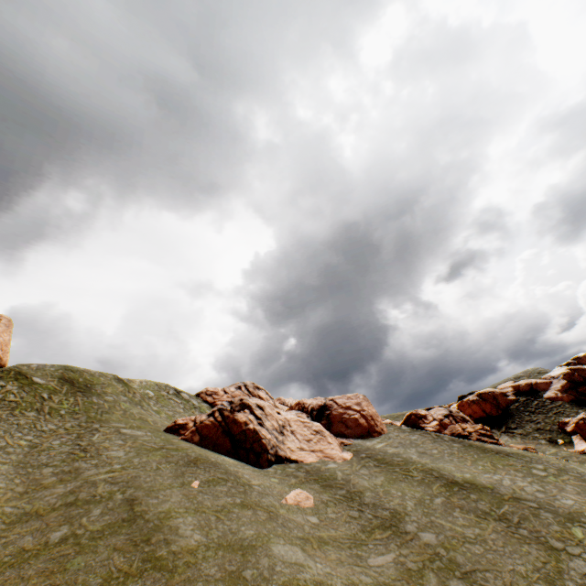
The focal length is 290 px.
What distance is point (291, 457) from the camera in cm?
2750

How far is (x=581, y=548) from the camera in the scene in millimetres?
15391

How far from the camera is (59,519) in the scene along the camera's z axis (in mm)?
14742

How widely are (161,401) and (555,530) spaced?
144 feet

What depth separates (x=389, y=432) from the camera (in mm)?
34688

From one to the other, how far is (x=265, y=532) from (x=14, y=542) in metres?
11.3

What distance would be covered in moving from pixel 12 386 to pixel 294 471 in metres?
29.9

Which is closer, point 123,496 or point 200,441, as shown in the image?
point 123,496

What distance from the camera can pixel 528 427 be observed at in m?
42.1

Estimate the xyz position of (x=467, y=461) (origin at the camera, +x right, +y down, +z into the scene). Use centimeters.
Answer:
(1562, 1513, 2623)

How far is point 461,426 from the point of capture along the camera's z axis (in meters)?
35.8

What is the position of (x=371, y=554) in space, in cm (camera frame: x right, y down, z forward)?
(411, 1374, 1540)

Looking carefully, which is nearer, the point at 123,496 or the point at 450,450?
the point at 123,496

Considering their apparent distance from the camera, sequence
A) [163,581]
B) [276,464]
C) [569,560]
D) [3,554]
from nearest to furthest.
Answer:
1. [163,581]
2. [3,554]
3. [569,560]
4. [276,464]

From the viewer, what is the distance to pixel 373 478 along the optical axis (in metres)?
23.5

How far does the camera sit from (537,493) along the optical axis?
67.8 feet

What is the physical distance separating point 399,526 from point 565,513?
417 inches

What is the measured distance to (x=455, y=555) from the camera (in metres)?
15.2

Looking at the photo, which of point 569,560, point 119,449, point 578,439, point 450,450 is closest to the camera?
point 569,560

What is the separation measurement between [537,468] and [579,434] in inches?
755

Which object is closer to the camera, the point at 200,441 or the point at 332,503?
the point at 332,503

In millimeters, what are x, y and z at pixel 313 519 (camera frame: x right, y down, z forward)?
(1261, 13874, 17938)

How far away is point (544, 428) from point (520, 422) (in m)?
3.03
